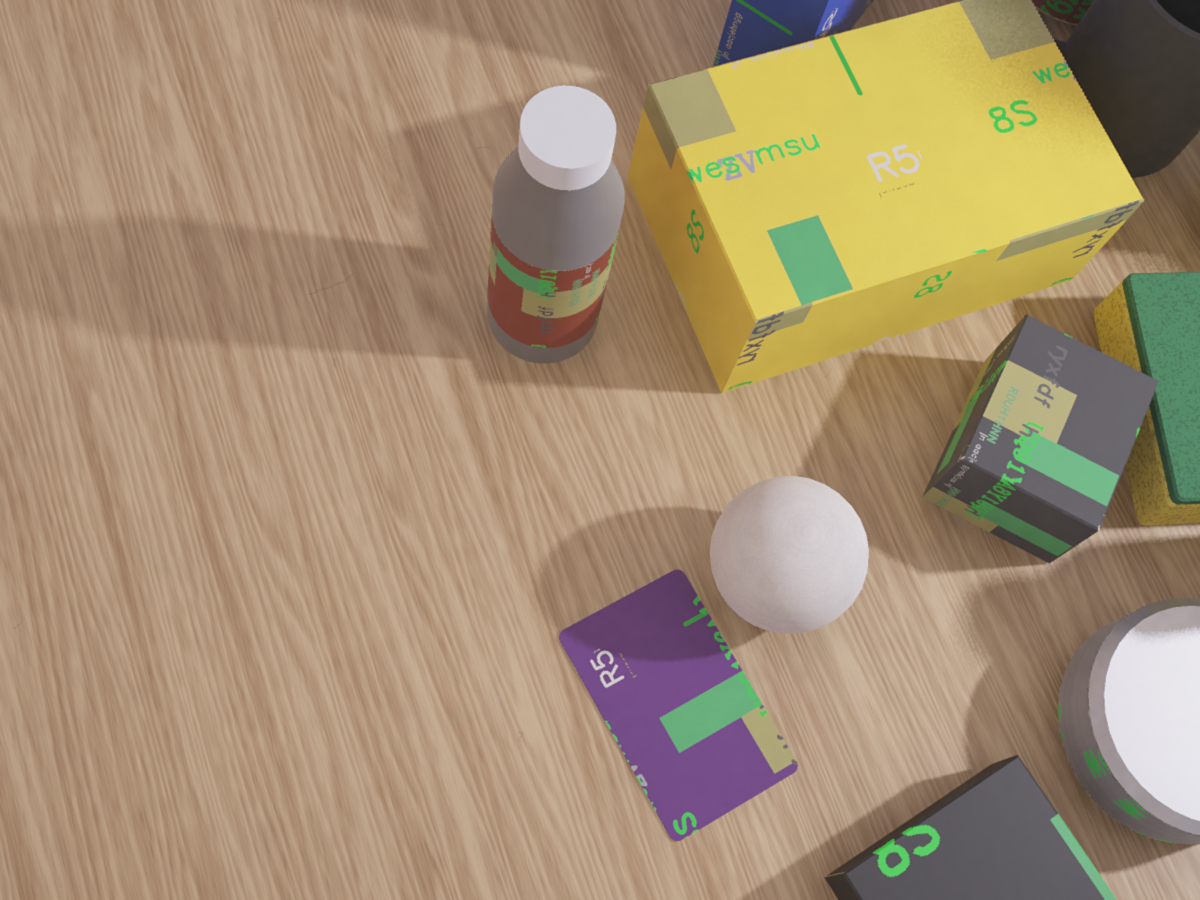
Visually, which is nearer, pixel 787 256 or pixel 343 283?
pixel 787 256

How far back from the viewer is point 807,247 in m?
0.499

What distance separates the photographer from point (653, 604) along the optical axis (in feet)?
1.693

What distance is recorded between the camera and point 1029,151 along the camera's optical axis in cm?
52.3

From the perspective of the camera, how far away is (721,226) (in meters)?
0.499

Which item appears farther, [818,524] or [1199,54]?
[1199,54]

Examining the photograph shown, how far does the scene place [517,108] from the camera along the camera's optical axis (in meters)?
0.586

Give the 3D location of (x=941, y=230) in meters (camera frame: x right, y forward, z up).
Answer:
(0.125, 0.507, 0.081)

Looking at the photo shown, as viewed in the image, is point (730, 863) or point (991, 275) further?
point (991, 275)

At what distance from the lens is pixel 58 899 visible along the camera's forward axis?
462 mm

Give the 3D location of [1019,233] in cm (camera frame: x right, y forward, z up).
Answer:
(15.5, 51.0, 8.0)

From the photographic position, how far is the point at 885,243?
1.651ft

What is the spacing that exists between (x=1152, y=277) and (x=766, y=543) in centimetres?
20.5

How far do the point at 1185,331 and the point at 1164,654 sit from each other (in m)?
0.132

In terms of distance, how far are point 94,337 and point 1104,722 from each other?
399 mm

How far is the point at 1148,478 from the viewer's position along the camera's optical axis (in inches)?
21.12

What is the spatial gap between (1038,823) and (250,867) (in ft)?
0.888
